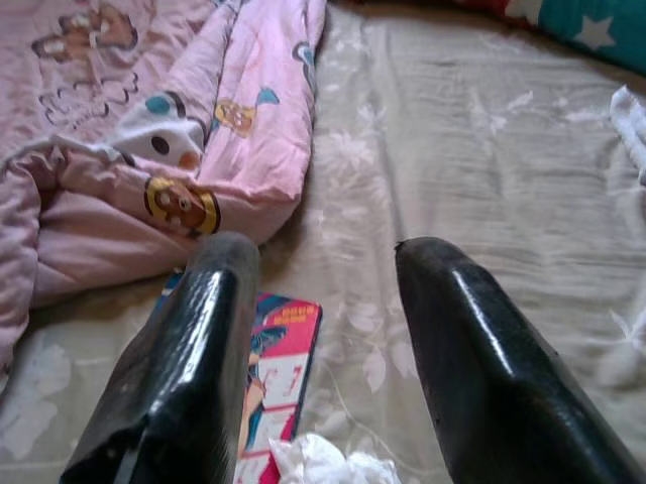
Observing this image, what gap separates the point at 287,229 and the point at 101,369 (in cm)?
22.9

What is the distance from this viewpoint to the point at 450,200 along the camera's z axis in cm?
51.6

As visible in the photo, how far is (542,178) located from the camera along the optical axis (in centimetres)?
55.3

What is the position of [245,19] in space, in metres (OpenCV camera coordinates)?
(-0.139, -0.405, 0.764)

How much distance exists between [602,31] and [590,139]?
25.9 centimetres

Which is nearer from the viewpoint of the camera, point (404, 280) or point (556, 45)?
point (404, 280)

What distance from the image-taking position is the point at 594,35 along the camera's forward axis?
738 millimetres

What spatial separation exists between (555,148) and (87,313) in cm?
64.2

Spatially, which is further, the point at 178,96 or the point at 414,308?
the point at 178,96

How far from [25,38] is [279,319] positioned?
725 mm

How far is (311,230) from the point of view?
1.544 feet

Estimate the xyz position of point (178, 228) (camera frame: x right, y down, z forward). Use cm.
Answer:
(-14.2, -0.7, 40.8)

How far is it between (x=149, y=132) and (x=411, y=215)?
1.072ft

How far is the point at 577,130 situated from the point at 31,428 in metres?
0.771

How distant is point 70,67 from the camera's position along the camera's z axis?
0.673m

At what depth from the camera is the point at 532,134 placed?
0.620 metres

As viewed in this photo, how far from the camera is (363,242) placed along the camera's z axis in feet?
1.515

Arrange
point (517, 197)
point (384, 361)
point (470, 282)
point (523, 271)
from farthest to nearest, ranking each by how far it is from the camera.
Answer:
point (517, 197), point (523, 271), point (384, 361), point (470, 282)

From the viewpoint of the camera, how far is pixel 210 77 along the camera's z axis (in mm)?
608

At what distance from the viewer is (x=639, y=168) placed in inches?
22.36

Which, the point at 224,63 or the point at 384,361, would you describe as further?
the point at 224,63

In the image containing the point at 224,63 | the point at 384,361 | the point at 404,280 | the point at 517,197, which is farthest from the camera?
the point at 224,63

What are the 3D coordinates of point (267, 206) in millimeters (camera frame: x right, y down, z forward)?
(-54, -31, 426)
